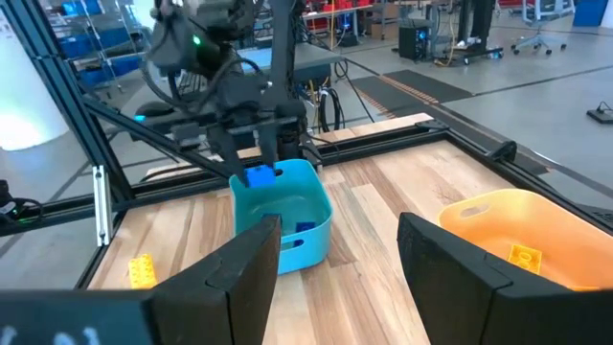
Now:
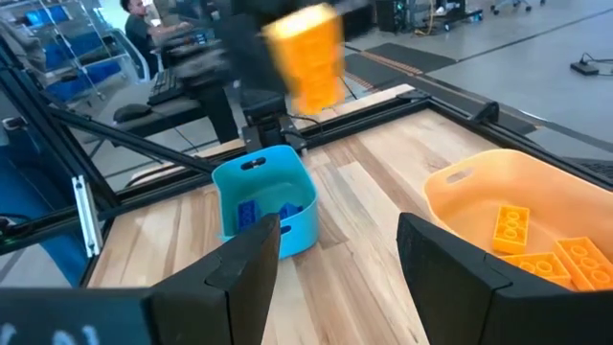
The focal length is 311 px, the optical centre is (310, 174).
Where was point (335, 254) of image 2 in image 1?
[343, 273]
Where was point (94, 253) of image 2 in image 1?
[104, 243]
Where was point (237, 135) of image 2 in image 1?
[254, 144]
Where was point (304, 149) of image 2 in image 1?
[319, 165]
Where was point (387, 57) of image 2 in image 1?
[404, 83]
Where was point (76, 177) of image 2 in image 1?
[96, 167]
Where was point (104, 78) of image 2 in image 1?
[127, 72]
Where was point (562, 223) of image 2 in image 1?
[575, 271]
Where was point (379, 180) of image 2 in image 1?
[392, 205]
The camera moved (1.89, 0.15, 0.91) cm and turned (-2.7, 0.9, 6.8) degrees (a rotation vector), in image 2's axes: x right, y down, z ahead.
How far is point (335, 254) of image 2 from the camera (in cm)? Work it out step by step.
Same point in image 1: (343, 273)
Lens distortion: small
Corrected for the turn = (343, 273) rotated by (2.7, -0.9, -6.8) degrees = (348, 253)
Parallax in x = 348 − 335 = 13 px
Pixels from centre = 348 − 310 = 38 px
Depth = (focal length × move right − pixels from centre × move ahead) / parallax = (311 × 1.89 − 38 × 0.91) / 13 = (587.79 − 34.58) / 13 = 553.21 / 13 = 42.6 cm
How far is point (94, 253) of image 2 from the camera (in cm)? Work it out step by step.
Same point in image 1: (104, 243)
Lens distortion: small
Corrected for the turn = (104, 243) rotated by (2.7, -0.9, -6.8) degrees = (108, 253)
Parallax in x = 108 − 94 = 14 px
Pixels from centre = 108 − 310 = -202 px
Depth = (focal length × move right − pixels from centre × move ahead) / parallax = (311 × 1.89 − (-202) × 0.91) / 14 = (587.79 − (-183.82)) / 14 = 771.61 / 14 = 55.1 cm
